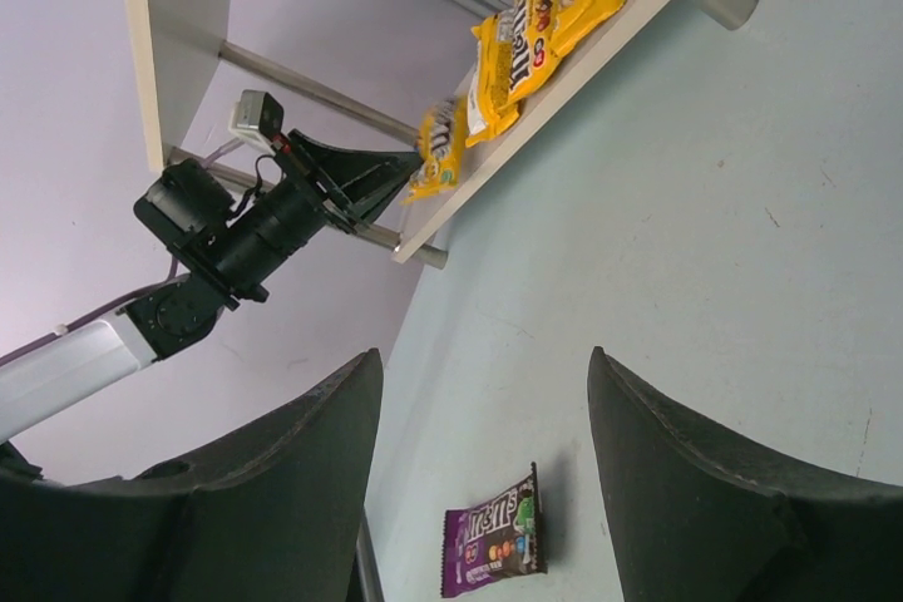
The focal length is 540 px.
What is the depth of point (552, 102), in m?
0.386
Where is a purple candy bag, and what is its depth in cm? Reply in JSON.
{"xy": [493, 552], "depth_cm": 35.1}
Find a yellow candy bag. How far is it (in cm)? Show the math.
Position in the image: (442, 143)
Edge pixels: (431, 194), (450, 98)
Size in pixels = sqrt((450 - 431)^2 + (194 - 98)^2) = 98 px
Real size ≈ 9.7 cm
Distance from the camera = focal length * real size / size in pixels = 540 * 9.7 / 98 = 53.4 cm
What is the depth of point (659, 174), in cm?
34.8
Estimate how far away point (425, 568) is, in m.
0.472
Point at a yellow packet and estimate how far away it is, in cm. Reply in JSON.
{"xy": [533, 62], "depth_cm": 37.1}
